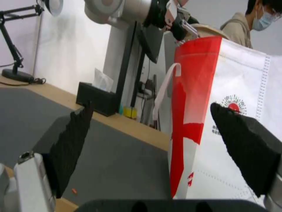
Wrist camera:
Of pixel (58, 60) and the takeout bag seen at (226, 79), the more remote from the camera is pixel (58, 60).
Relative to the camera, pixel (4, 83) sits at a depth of 705 mm.
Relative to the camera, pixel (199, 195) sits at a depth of 251 mm.
